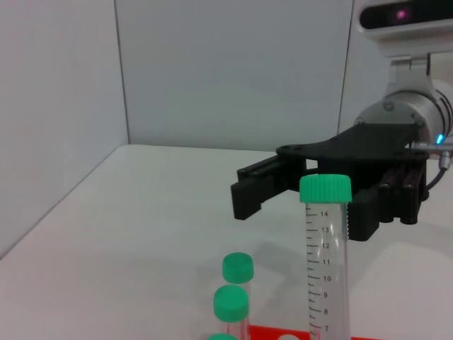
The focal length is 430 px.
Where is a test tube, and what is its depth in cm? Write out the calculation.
Pixel: (230, 297)
Opposite edges: (214, 312), (248, 312)
Apparent span = 248 − 214 = 34 px
Physical span ≈ 1.9 cm
Depth = focal length × physical span ÷ apparent span = 430 × 1.9 ÷ 34 = 24.0 cm
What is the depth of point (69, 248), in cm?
49.7
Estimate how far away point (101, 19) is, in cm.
66.9
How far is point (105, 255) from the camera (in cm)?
48.7
